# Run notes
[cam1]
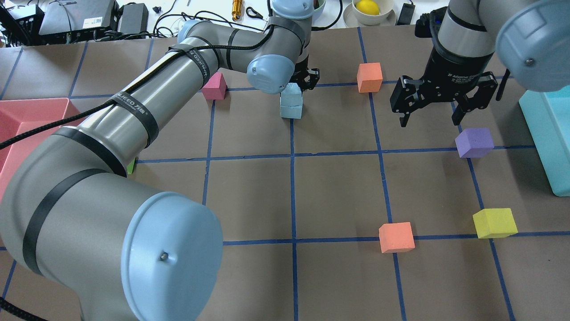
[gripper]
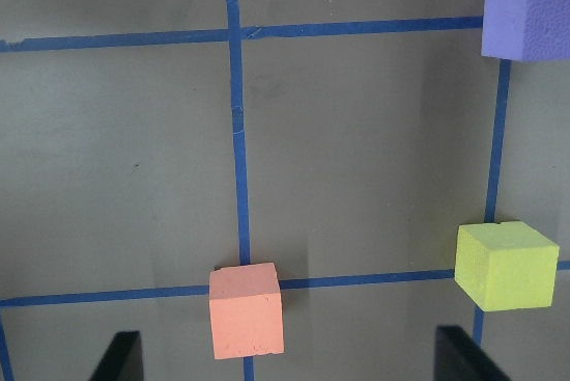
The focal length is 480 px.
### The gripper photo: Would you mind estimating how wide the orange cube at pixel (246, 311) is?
Approximately 2.4 inches.

